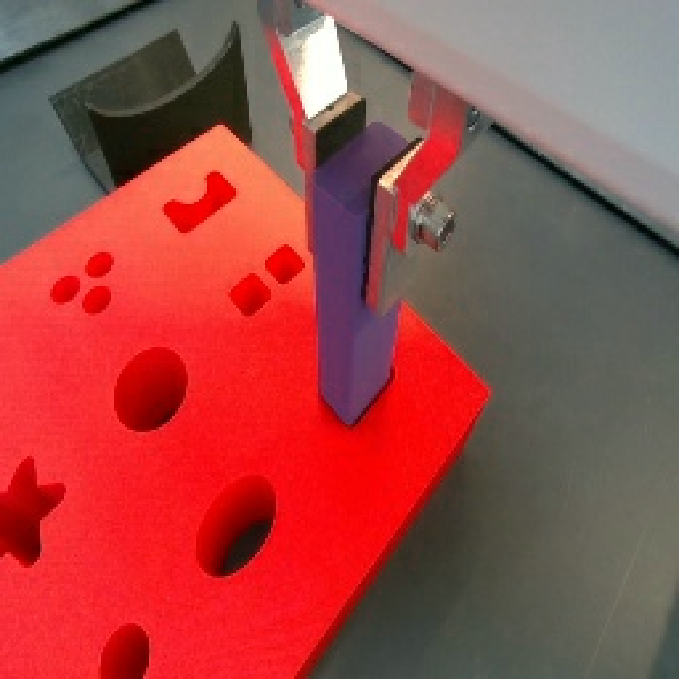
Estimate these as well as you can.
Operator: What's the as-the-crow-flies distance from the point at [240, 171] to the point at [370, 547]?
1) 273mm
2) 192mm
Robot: 2)
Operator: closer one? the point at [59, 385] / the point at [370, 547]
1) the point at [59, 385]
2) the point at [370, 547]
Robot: 2)
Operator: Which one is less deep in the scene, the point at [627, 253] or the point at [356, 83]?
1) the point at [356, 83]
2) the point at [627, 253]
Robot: 2)
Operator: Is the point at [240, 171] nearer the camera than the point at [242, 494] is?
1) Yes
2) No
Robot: 2)
